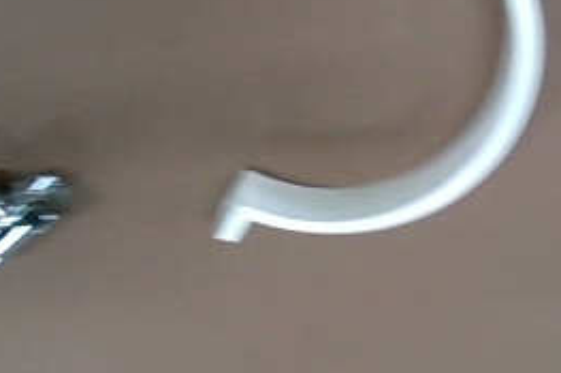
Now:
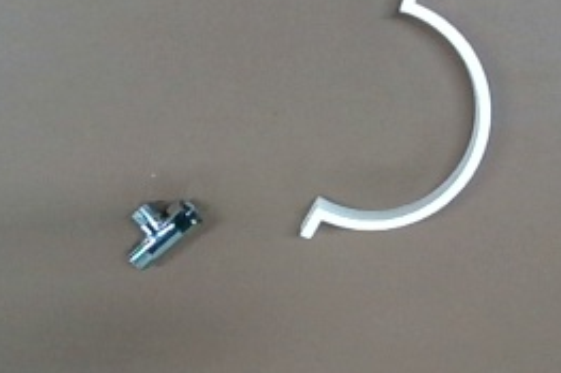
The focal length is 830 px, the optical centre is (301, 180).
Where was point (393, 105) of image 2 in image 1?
[367, 28]
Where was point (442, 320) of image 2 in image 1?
[436, 327]
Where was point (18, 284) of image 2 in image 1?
out of view
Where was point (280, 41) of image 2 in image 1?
out of view
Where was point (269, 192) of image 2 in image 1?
[169, 159]
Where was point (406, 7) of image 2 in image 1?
out of view
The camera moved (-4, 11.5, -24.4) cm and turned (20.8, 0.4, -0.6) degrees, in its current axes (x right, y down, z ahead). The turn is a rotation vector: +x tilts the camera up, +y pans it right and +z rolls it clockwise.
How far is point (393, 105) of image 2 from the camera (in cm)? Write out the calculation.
Same point in image 1: (367, 28)
Lens distortion: small
Without the rotation = (367, 28) rotated by (-20.8, -0.4, 0.6) degrees = (361, 333)
Parallax in y = 333 - 105 = 228 px
Pixels from centre = 333 - 180 = 153 px
Depth = (focal length * move down - pixels from centre * move ahead) / parallax = (830 * 11.5 - 153 * (-24.4)) / 228 = (9545 - (-3733.2)) / 228 = 13278.2 / 228 = 58.2 cm
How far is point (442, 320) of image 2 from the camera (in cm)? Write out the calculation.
Same point in image 1: (436, 327)
Lens distortion: small
Without the rotation = (436, 327) rotated by (-20.8, -0.4, 0.6) degrees = (446, 677)
Parallax in y = 677 - 320 = 357 px
Pixels from centre = 677 - 180 = 497 px
Depth = (focal length * move down - pixels from centre * move ahead) / parallax = (830 * 11.5 - 497 * (-24.4)) / 357 = (9545 - (-12126.8)) / 357 = 21671.8 / 357 = 60.7 cm
